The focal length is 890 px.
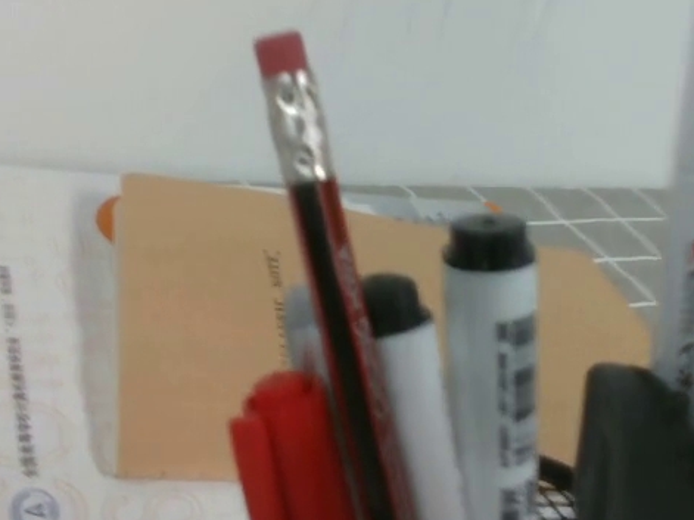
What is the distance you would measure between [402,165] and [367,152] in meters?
0.026

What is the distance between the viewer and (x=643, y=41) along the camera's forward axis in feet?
1.665

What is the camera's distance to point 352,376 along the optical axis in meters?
0.133

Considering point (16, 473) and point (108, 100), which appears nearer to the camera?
point (16, 473)

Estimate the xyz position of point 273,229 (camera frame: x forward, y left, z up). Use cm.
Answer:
(39.8, 3.3, 1.4)

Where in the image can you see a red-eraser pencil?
(307, 199)

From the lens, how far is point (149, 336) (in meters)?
0.318

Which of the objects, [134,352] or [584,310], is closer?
[134,352]

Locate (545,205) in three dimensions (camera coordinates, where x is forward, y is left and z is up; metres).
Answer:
(0.538, -0.120, 0.033)

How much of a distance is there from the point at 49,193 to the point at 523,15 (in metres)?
0.252

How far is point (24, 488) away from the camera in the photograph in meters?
0.252

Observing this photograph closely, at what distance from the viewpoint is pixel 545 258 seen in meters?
0.462

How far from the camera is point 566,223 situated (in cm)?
52.5

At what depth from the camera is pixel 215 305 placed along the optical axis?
0.343m

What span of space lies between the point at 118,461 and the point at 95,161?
7.29 inches

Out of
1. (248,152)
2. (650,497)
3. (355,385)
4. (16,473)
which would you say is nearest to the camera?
(650,497)

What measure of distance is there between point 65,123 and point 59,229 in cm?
5.6

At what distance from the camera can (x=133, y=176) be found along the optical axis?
402 mm
